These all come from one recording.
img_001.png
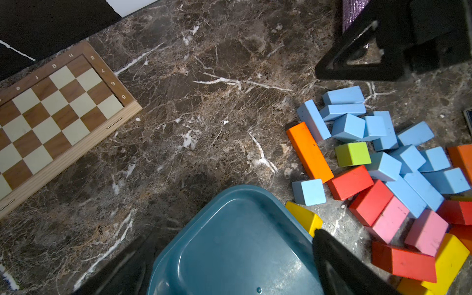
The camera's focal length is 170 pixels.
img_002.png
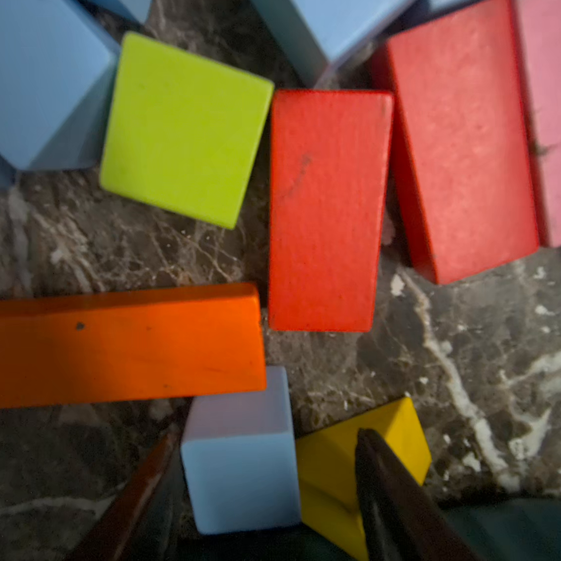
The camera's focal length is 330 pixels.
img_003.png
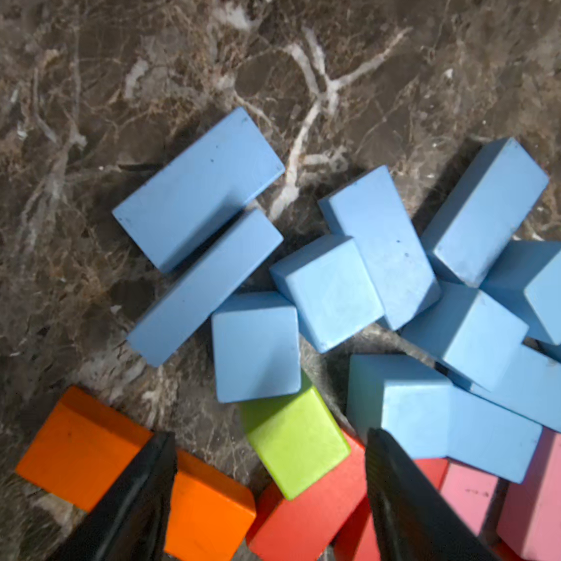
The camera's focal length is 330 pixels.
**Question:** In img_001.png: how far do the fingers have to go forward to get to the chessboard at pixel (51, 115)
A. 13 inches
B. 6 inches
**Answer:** B. 6 inches

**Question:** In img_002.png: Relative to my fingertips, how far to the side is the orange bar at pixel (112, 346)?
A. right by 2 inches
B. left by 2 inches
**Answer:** B. left by 2 inches

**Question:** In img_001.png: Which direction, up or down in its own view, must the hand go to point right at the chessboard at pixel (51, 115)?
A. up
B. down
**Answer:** A. up

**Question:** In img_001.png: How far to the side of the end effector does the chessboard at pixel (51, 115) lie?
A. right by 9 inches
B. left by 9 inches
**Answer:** B. left by 9 inches

